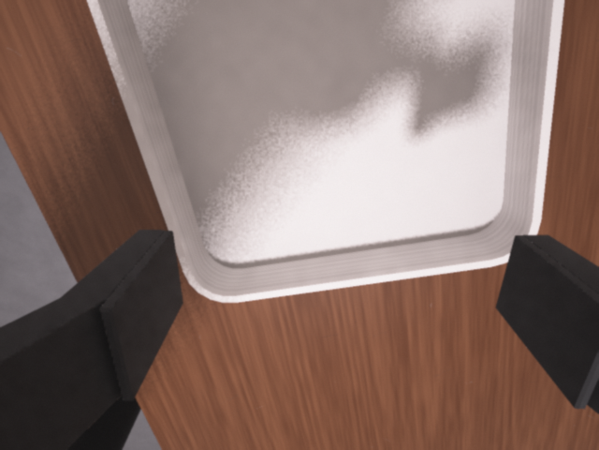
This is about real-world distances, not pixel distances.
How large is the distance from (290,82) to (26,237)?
1285mm

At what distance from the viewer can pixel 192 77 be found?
0.18 metres

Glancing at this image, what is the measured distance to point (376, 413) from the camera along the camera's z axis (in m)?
0.29

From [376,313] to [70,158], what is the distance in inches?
8.24

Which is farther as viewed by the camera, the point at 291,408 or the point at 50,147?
the point at 291,408

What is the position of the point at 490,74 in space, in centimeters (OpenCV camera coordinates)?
(9.5, -7.5, 18.2)

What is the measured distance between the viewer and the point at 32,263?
1.18 m

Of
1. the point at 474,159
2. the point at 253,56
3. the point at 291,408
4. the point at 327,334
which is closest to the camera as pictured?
the point at 253,56

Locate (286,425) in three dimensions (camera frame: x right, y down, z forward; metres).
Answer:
(-0.010, 0.161, 0.294)

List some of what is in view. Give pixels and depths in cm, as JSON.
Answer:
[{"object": "tray", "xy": [337, 133], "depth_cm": 19.5}]

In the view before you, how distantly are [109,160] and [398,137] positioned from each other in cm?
16.0

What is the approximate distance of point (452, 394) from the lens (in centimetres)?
27.8

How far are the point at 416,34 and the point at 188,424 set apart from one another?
12.36 inches

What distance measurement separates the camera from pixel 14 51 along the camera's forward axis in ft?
0.60

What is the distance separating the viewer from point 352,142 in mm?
197

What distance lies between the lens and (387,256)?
0.21 metres

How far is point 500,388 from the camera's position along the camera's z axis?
10.82 inches
